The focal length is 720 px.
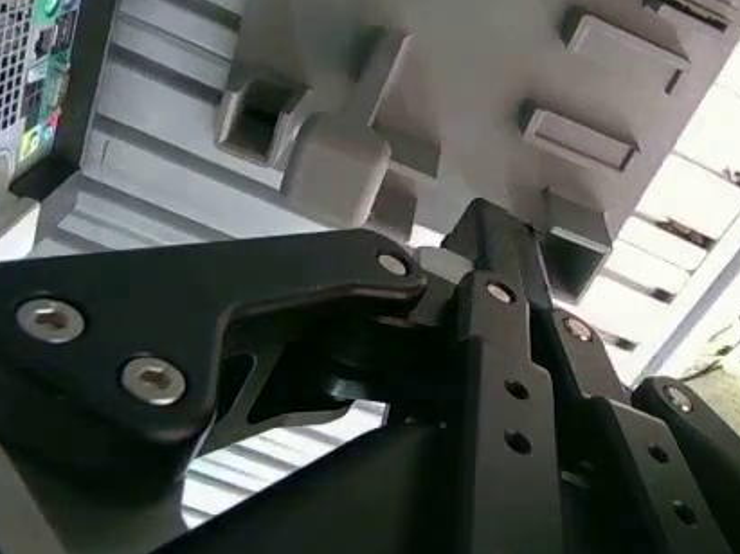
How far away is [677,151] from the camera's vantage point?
353 mm

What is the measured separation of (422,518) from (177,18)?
328 mm

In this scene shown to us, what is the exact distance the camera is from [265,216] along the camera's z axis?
40.4cm

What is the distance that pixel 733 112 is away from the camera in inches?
13.27

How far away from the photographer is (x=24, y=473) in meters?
0.07

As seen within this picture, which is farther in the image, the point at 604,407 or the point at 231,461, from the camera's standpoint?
the point at 231,461

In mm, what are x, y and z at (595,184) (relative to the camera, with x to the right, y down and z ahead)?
(116, -48, 358)

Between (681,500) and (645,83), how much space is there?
278 mm

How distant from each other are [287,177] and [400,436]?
0.15m

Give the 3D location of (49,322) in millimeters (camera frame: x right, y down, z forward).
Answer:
(-33, 5, 78)

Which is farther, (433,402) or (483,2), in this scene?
(483,2)

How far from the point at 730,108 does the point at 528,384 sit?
302 millimetres

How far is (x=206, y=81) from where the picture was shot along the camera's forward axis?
0.37 metres

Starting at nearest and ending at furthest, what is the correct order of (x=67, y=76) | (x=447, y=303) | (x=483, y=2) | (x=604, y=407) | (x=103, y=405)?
(x=103, y=405), (x=604, y=407), (x=447, y=303), (x=483, y=2), (x=67, y=76)

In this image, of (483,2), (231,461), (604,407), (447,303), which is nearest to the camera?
(604,407)

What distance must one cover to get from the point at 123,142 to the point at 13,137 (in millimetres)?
66

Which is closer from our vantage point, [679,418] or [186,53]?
[679,418]

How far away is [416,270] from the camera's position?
0.390 ft

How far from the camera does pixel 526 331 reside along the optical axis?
0.12 metres

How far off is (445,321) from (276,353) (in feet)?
0.10

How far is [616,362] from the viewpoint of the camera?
16.74 inches

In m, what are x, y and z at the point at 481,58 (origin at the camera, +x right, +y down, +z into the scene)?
(0.053, -0.103, 0.334)

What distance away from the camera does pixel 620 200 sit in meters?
0.36
